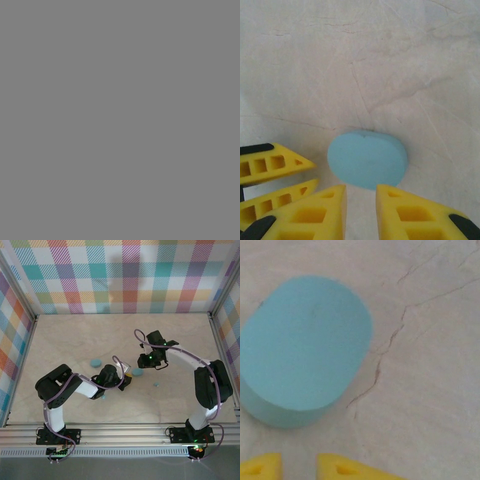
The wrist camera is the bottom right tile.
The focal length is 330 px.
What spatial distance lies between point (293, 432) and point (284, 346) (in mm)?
33

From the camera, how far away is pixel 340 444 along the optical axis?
123 mm

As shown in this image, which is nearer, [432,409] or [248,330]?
[248,330]

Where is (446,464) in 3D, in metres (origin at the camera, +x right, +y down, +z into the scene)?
(0.032, 0.040, 0.137)

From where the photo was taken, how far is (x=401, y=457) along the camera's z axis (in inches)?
5.15

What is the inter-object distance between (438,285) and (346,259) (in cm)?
5.5

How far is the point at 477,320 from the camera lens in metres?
0.19

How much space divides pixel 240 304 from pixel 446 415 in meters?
0.10

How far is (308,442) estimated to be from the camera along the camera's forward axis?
0.12 meters

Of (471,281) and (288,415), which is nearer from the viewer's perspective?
(288,415)

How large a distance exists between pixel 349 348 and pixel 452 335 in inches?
3.11

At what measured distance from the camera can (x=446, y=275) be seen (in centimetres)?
20.1

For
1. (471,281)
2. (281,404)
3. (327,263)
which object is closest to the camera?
(281,404)

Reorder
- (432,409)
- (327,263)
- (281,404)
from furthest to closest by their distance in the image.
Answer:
(327,263), (432,409), (281,404)

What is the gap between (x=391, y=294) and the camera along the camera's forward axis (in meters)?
0.17

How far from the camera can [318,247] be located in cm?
17.3

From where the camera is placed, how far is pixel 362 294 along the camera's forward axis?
0.17 m

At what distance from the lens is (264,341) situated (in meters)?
0.10

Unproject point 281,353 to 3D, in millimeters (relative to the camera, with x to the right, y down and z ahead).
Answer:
(-25, -2, 104)

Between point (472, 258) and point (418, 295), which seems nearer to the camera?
point (418, 295)

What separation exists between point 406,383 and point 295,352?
0.06 meters

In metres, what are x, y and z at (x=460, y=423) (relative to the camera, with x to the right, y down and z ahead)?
(0.041, 0.026, 0.150)

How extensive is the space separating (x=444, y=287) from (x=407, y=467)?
0.11m
